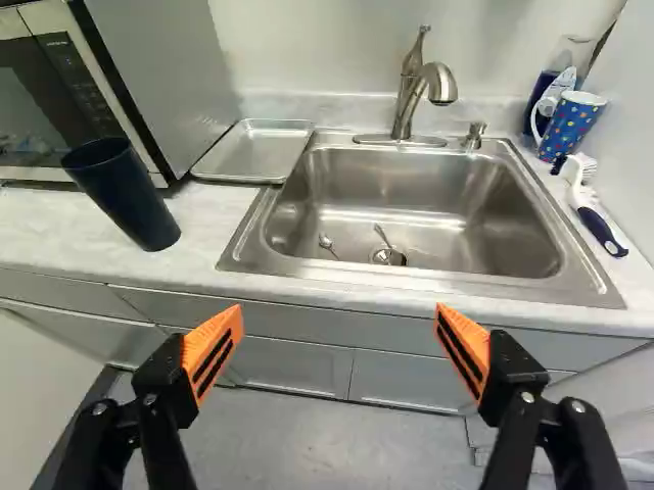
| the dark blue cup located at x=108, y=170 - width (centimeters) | 8.4 |
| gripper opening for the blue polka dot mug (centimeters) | 8.2 |
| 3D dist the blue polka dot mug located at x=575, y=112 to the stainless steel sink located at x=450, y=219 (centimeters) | 35.4 |
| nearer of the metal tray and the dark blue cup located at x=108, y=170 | dark blue cup |
